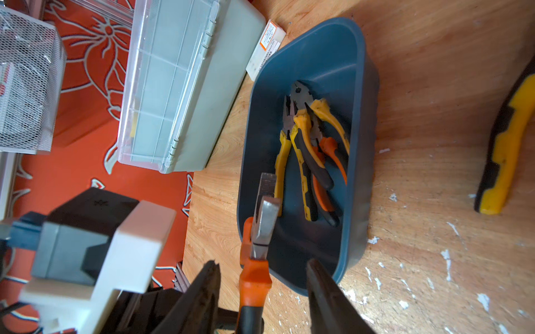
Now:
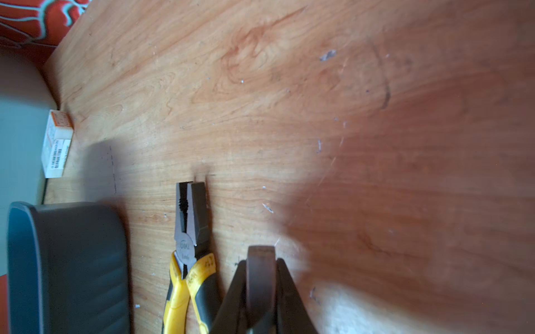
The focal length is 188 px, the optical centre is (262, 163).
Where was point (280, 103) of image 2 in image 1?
out of view
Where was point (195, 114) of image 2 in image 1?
out of view
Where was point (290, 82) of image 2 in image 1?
out of view
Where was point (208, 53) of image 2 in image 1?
out of view
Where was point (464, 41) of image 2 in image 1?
out of view
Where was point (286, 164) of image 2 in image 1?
out of view
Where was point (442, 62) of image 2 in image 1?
out of view
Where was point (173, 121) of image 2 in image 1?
out of view
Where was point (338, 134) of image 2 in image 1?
out of view
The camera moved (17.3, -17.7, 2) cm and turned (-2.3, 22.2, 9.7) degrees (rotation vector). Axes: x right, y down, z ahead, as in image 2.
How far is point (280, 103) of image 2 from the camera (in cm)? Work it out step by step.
In image 1: out of view, so can't triangulate
Estimated depth ≈ 11.2 cm
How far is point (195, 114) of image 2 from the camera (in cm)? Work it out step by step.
In image 1: out of view, so can't triangulate
Estimated depth ≈ 15.1 cm
